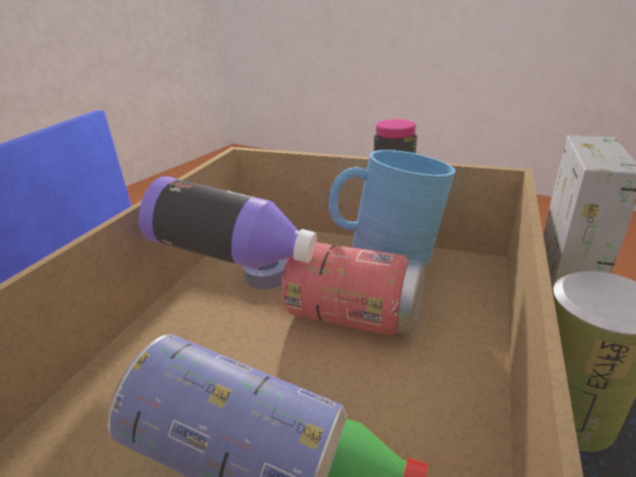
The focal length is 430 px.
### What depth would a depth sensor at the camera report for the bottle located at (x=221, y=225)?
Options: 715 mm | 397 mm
397 mm

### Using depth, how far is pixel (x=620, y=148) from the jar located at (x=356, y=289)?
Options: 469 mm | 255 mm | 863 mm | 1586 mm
255 mm

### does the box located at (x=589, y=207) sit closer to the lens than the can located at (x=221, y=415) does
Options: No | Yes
No

